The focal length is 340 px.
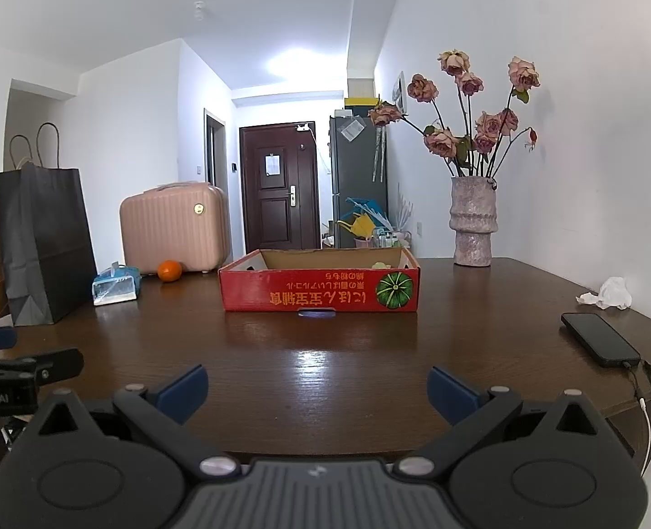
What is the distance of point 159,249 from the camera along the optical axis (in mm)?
852

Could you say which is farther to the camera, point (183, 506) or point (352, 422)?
point (352, 422)

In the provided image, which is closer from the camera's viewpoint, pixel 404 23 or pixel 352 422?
pixel 352 422

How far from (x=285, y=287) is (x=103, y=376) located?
30.7 cm

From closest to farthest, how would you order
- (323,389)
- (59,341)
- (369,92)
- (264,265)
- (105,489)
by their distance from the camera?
(105,489)
(323,389)
(59,341)
(264,265)
(369,92)

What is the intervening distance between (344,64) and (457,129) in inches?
120.65

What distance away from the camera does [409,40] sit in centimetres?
193.4

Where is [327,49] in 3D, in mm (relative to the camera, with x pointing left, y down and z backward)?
(-40, -2491, -3336)

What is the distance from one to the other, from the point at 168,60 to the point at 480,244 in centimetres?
335.4

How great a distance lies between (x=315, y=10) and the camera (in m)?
2.441

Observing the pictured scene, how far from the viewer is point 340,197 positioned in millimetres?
3451

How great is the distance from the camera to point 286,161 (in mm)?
5011

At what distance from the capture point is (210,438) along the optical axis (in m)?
0.240

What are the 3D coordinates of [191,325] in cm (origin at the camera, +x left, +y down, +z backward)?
(21.1, 9.4, -49.6)

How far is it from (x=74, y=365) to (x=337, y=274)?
40.2cm

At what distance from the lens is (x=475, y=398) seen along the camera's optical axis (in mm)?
88

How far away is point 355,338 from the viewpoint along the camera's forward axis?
434 millimetres
